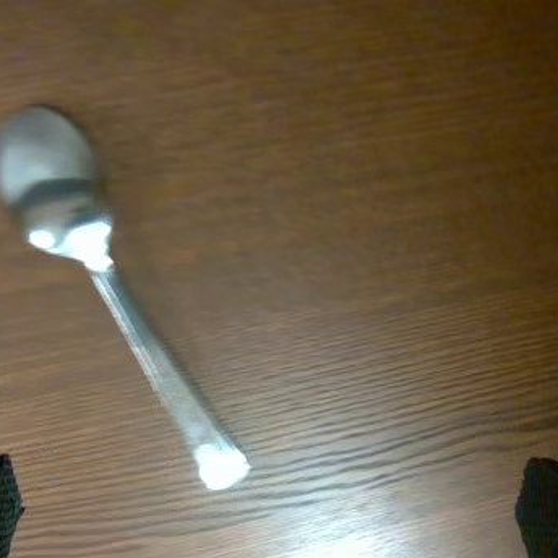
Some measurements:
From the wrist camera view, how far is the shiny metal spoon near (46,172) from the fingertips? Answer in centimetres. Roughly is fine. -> About 17 cm.
